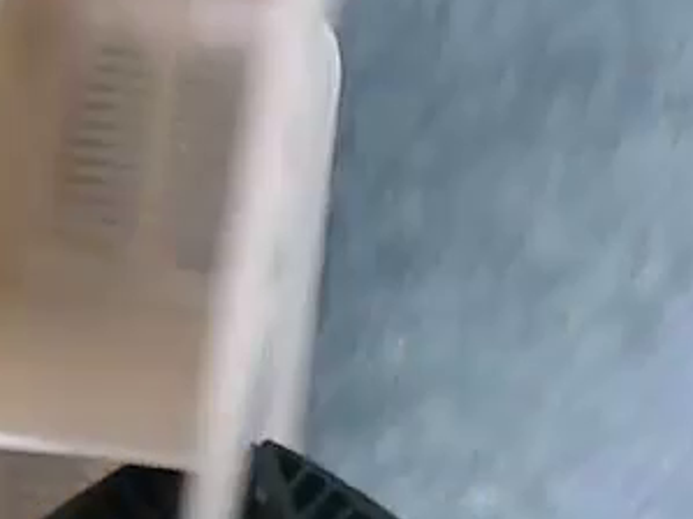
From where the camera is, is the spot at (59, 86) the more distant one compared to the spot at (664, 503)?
No

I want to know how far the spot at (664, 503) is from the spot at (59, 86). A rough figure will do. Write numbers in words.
One hundred ninety-seven millimetres

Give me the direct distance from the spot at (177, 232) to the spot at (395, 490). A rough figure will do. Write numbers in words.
Eighty-eight millimetres

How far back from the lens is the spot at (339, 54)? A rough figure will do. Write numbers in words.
Two hundred sixty millimetres

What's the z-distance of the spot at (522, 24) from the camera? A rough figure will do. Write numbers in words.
Two hundred seventy-one millimetres

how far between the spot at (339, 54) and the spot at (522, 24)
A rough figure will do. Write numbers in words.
Forty-eight millimetres

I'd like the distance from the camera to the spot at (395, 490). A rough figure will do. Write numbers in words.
Two hundred seventy-two millimetres

